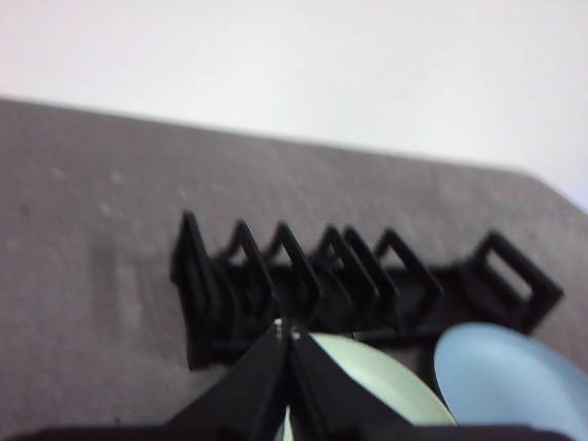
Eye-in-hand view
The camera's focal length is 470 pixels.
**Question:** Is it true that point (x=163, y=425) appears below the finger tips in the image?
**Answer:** yes

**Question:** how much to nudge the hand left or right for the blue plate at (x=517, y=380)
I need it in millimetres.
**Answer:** 231 millimetres right

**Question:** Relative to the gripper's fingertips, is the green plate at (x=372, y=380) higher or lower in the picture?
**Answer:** lower

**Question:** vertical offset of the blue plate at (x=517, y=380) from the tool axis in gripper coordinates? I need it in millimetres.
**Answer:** 225 millimetres down

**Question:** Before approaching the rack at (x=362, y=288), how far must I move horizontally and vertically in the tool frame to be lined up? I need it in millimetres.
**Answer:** 68 millimetres right, 116 millimetres down

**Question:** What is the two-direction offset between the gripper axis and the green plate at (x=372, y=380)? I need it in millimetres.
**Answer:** 76 millimetres right, 191 millimetres down

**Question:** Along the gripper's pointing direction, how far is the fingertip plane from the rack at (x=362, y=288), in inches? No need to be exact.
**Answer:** 10 inches

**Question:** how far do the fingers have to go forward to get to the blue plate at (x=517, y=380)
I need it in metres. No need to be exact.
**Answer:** 0.28 metres

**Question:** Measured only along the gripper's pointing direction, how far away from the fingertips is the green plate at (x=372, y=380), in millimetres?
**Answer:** 233 millimetres

